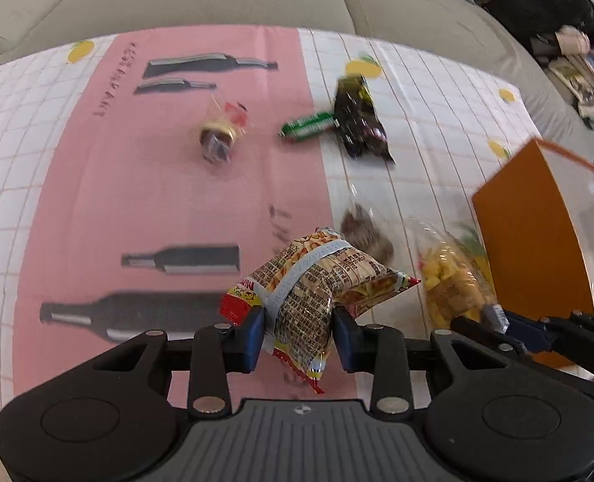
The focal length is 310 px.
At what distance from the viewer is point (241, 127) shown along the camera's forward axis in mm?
278

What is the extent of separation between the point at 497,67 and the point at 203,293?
0.747 meters

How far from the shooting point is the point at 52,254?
212mm

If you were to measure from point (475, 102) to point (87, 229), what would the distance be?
0.553 meters

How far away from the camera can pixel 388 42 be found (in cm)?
46.3

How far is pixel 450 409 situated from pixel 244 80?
36.9cm

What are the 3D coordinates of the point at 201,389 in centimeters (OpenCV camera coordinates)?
(-2.3, 3.5, 6.6)

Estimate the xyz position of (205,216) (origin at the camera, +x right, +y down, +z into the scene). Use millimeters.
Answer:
(-76, -20, 253)

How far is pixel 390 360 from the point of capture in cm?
7.9

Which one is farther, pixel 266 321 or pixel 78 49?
pixel 78 49

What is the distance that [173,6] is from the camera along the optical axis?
0.398 meters

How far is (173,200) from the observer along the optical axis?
0.253 meters

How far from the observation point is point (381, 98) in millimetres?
360

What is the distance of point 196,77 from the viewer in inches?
12.71

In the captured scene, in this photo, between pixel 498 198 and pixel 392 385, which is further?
pixel 498 198

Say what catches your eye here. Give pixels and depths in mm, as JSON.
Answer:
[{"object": "printed snack pack", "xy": [312, 286], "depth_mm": 137}]

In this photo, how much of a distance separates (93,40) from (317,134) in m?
0.407

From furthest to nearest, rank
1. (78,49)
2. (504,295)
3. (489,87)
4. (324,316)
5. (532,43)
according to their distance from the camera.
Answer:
(532,43)
(489,87)
(78,49)
(504,295)
(324,316)
